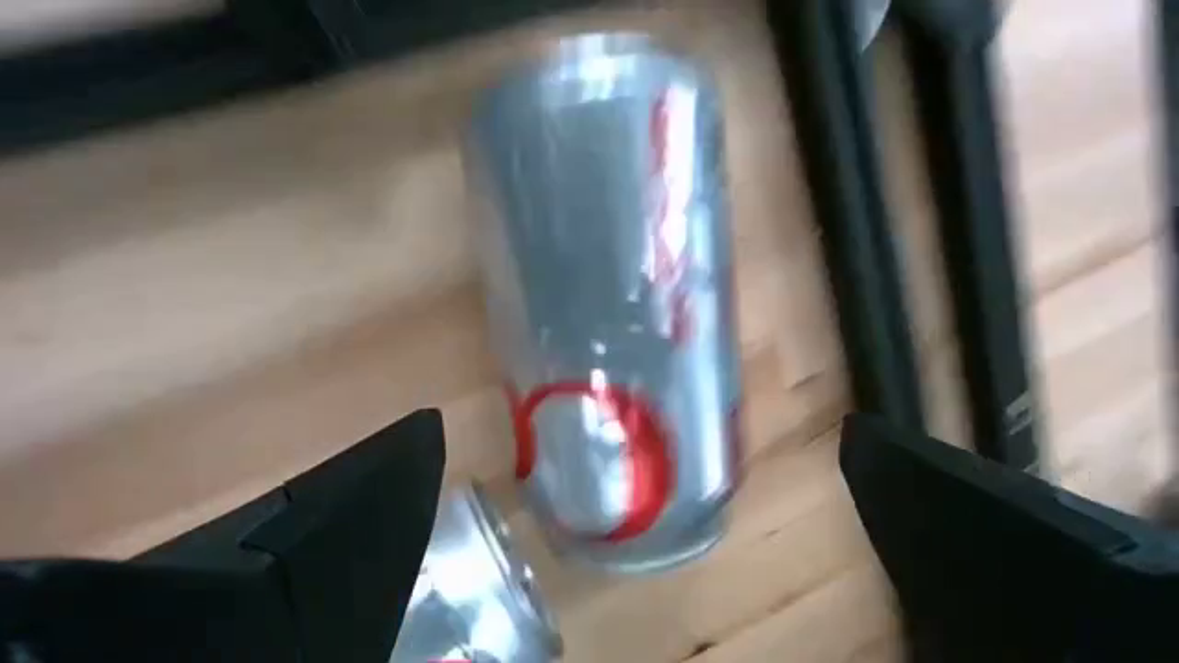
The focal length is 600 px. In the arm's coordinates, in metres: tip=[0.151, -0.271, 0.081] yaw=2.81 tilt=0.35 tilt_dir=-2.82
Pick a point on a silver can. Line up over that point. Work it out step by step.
Silver can: at (608, 304)
Where the gripper would land: (599, 383)
Gap right in the image: about 0.003 m
Gap up in the image: about 0.020 m
Image right, in the arm's axes = (cos(yaw), sin(yaw)) = (cos(2.81), sin(2.81)) = (-0.946, 0.326)
Image up, in the arm's axes = (-sin(yaw), cos(yaw)) = (-0.326, -0.946)
Move = gap right * image right + gap up * image up = 0.003 * (-0.946, 0.326) + 0.020 * (-0.326, -0.946) = (-0.009, -0.018) m
Goal = tip + move = (0.151, -0.271) + (-0.009, -0.018) = (0.142, -0.289) m
Length of the move = sqrt((-0.009)^2 + (-0.018)^2) = 0.02012 m
Lined up already (within 0.02 m)? 0.02012 >= 0.02, so no
